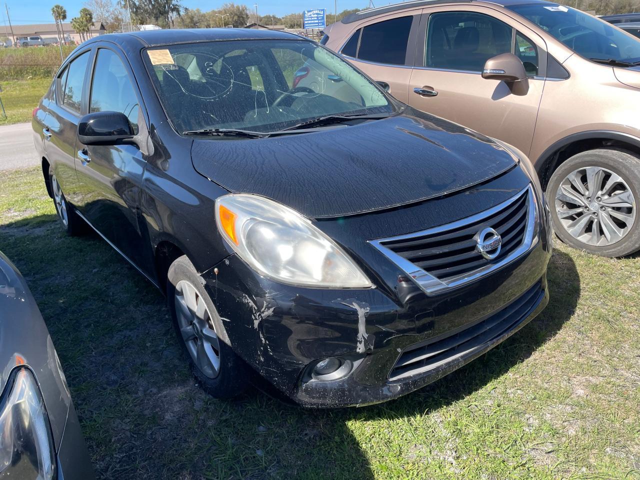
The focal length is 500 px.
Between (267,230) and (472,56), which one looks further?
(472,56)

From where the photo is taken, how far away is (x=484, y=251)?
80.7 inches

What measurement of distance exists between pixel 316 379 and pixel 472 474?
74cm

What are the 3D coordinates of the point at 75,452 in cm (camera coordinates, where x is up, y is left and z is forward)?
(-60, 69, 141)

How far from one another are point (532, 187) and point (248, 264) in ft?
5.00

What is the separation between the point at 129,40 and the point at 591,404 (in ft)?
10.7

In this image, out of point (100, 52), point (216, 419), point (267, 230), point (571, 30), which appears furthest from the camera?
point (571, 30)

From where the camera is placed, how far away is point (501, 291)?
2156mm

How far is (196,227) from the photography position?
85.4 inches

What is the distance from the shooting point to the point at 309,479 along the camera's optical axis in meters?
2.04

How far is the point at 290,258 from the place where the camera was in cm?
191

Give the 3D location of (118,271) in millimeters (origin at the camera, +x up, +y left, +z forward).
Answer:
(-252, 1598, 3984)

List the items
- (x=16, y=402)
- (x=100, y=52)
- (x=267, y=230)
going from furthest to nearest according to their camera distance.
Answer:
1. (x=100, y=52)
2. (x=267, y=230)
3. (x=16, y=402)

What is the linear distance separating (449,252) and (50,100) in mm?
4050

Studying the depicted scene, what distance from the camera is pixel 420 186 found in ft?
7.00

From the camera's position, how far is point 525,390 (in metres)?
2.46

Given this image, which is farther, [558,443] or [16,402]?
[558,443]

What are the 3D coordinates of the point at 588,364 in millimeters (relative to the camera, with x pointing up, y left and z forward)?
(-650, -1405, 2629)

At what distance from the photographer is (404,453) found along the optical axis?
214cm

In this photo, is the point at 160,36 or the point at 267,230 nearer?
the point at 267,230

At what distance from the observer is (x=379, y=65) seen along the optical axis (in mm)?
5094

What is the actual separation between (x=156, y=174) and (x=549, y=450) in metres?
2.19

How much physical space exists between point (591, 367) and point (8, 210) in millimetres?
5958
